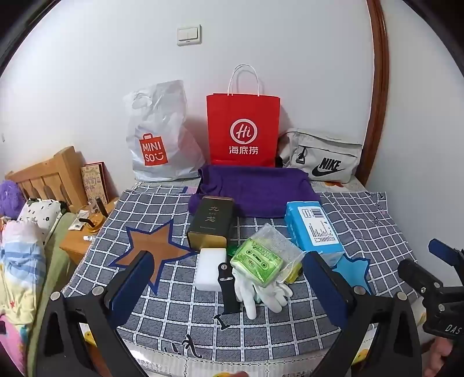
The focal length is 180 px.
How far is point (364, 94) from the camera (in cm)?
50.5
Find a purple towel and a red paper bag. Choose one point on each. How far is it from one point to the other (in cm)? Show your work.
Purple towel: at (260, 191), depth ≈ 53.4 cm
Red paper bag: at (242, 122), depth ≈ 51.7 cm
Offset in the image plane ≈ 22.3 cm
Depth offset = 53.4 - 51.7 = 1.7 cm
Total distance = √(offset in the image plane² + depth offset²) = √(22.3² + 1.7²) = 22.4 cm
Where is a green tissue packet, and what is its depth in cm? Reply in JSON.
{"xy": [255, 261], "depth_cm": 26.6}
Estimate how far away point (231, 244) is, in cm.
37.9
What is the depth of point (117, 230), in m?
0.388
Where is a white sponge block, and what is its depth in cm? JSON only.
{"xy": [211, 257], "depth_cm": 31.6}
